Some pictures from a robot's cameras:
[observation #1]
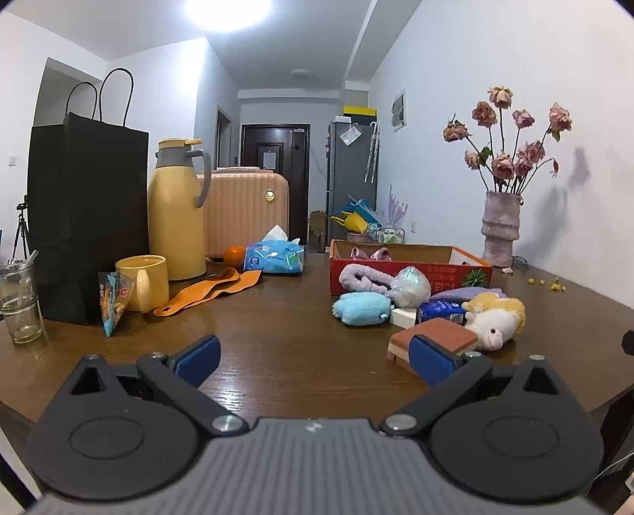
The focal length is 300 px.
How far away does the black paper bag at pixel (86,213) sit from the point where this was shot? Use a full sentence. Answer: The range from the camera to the black paper bag at pixel (86,213) is 35.5 centimeters.
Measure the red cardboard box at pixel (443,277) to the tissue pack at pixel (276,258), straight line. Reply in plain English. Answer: Straight-line distance, the red cardboard box at pixel (443,277) to the tissue pack at pixel (276,258): 36.1 centimeters.
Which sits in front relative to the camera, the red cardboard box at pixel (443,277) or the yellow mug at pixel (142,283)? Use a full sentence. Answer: For the red cardboard box at pixel (443,277) versus the yellow mug at pixel (142,283), closer to the camera is the yellow mug.
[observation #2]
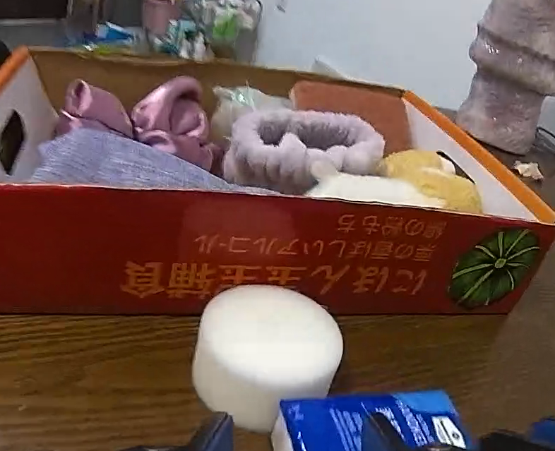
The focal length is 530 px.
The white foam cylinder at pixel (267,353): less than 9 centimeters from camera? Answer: no
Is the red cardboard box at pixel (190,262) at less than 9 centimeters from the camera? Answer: no
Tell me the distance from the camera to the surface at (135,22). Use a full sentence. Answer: The distance from the camera to the surface at (135,22) is 276.6 centimeters.
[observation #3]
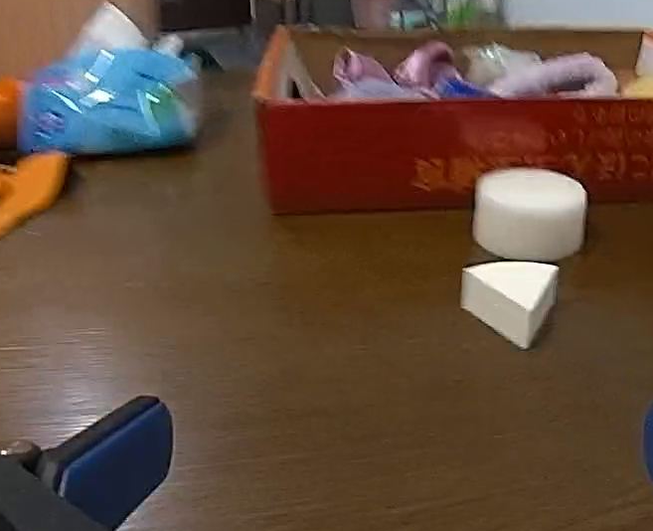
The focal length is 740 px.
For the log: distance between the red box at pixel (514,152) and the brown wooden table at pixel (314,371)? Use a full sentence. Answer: The distance of the red box at pixel (514,152) from the brown wooden table at pixel (314,371) is about 19.4 centimeters.
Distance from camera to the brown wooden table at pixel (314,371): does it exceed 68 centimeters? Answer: no
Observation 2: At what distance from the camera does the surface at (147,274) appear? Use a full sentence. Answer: The camera depth at the surface at (147,274) is 23.0 centimeters.
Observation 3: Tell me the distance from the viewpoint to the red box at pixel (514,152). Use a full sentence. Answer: The red box at pixel (514,152) lies at roughly 42.2 centimeters from the camera.
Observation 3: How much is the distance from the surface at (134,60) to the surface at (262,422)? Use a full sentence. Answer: A string stretched from the surface at (134,60) to the surface at (262,422) would measure 36.0 centimeters.
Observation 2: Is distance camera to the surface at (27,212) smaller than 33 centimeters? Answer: yes
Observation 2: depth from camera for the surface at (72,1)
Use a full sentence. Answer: The z-distance from the camera to the surface at (72,1) is 389.4 centimeters.
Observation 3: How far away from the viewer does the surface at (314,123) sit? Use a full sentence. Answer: The surface at (314,123) lies at roughly 41.4 centimeters from the camera.
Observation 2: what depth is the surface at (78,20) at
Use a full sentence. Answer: From the look of it, the surface at (78,20) is 384.9 centimeters from the camera.
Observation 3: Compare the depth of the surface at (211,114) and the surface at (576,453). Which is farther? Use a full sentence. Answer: Checking the surface at (211,114) against the surface at (576,453), the farther from the camera turns out to be the surface at (211,114).
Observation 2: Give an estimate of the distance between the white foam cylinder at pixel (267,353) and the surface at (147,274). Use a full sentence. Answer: A string stretched from the white foam cylinder at pixel (267,353) to the surface at (147,274) would measure 6.9 centimeters.
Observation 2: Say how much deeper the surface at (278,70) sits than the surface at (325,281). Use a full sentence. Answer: Along the optical axis, the surface at (278,70) is offset behind the surface at (325,281) by 16.5 centimeters.
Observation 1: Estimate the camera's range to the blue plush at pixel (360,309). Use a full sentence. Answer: The camera depth at the blue plush at pixel (360,309) is 41.7 centimeters.
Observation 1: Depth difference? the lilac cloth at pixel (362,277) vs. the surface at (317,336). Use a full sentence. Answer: Depth-wise, the lilac cloth at pixel (362,277) exceeds the surface at (317,336) by 9.1 centimeters.
